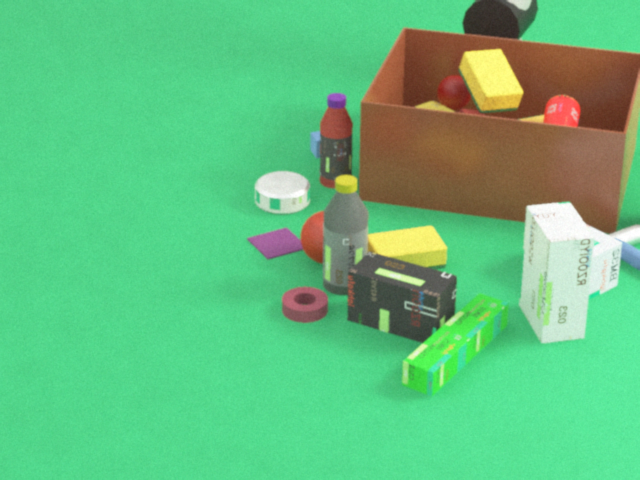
What is the depth value of the tile at column 276, row 243? Round it.
That's 2.5 metres.
Depth to the sponge at column 490, row 81, please. Round it.
I'd estimate 2.6 metres.
How far does the spot at pixel column 390, row 27 lie from the point of view of this shot? Round it.
3.2 metres or so.
How far off is the box at column 400, row 297 from whoever took this picture? Round it.
2.3 metres.
which one closer to camera, the spot at pixel column 23, row 32 or the spot at pixel column 381, row 123?
The spot at pixel column 381, row 123 is nearer the lens.
